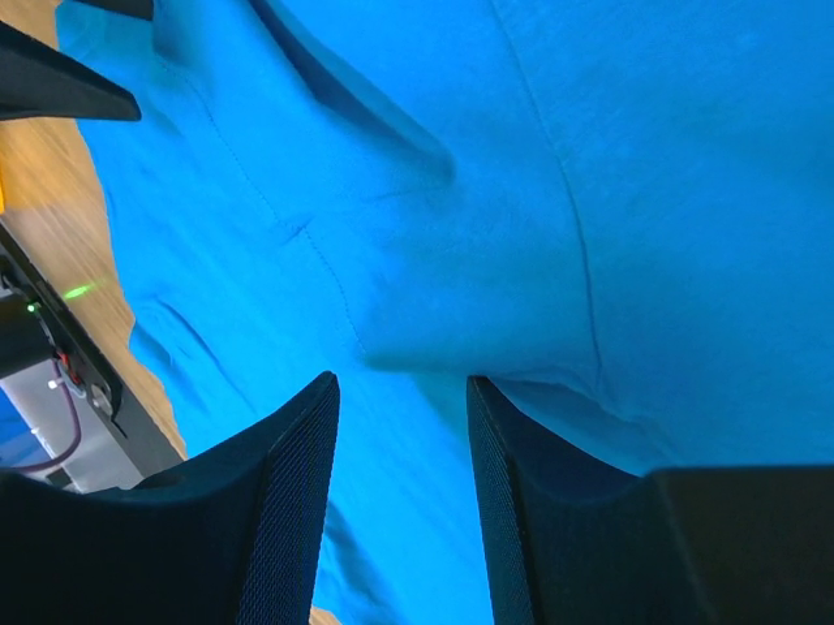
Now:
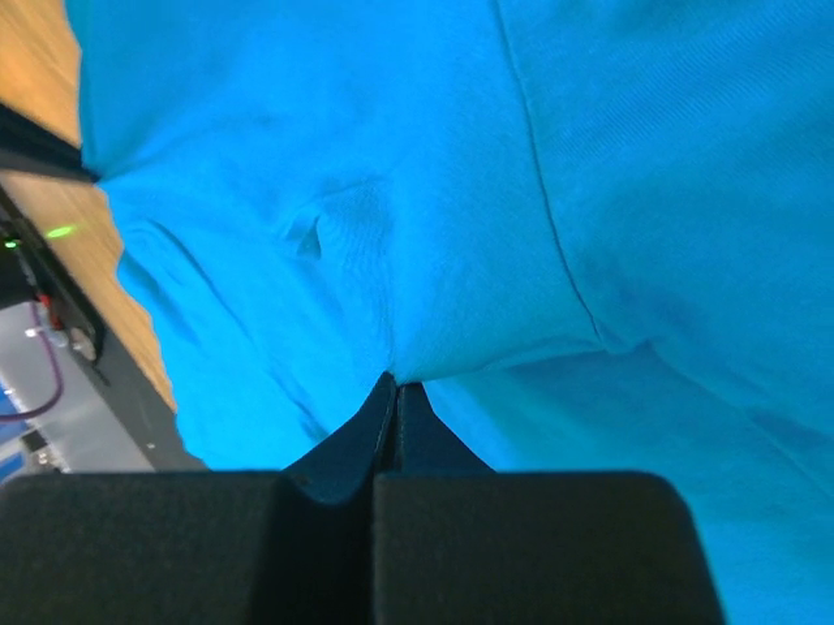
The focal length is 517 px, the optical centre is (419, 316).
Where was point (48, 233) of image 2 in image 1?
[66, 294]
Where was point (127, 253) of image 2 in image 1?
[138, 325]
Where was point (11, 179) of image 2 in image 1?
[30, 246]
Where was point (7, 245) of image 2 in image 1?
[28, 308]
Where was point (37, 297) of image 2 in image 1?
[57, 355]
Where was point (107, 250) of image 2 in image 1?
[120, 318]
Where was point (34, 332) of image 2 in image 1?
[56, 384]
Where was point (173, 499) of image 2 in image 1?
on the gripper
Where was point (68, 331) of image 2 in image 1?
[87, 386]
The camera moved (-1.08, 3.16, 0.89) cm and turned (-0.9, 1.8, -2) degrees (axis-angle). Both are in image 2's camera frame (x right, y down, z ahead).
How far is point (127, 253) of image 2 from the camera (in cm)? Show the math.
Same point in image 1: (138, 325)
Lens distortion: small
Corrected for the turn = (138, 325) rotated by (0.9, -1.8, 2) degrees = (117, 307)
Disparity in y = 307 − 253 = 54 px
Pixels from centre = 307 − 316 = -9 px
Depth = (focal length × move down − pixels from centre × move ahead) / disparity = (517 × 3.16 − (-9) × 0.89) / 54 = (1633.72 − (-8.01)) / 54 = 1641.73 / 54 = 30.4 cm
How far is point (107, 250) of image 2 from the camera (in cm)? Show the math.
Same point in image 1: (120, 318)
Lens distortion: small
Corrected for the turn = (120, 318) rotated by (0.9, -1.8, 2) degrees = (98, 299)
Disparity in y = 299 − 250 = 49 px
Pixels from centre = 299 − 316 = -17 px
Depth = (focal length × move down − pixels from centre × move ahead) / disparity = (517 × 3.16 − (-17) × 0.89) / 49 = (1633.72 − (-15.13)) / 49 = 1648.85 / 49 = 33.6 cm
